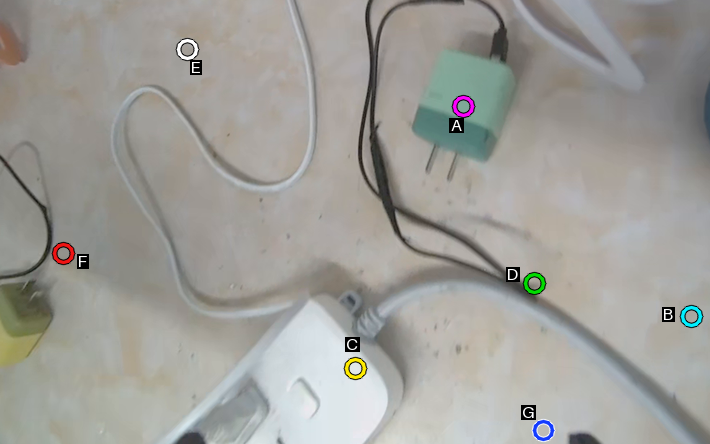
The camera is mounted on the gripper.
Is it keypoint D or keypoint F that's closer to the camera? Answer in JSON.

{"result": "keypoint D"}

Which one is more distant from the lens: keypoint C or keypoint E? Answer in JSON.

{"result": "keypoint E"}

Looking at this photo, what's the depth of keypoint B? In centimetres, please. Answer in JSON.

{"result_cm": 21.2}

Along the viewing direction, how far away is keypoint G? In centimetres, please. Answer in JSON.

{"result_cm": 24.2}

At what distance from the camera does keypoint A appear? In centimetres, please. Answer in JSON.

{"result_cm": 23.8}

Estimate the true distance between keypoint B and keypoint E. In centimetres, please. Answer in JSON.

{"result_cm": 34.6}

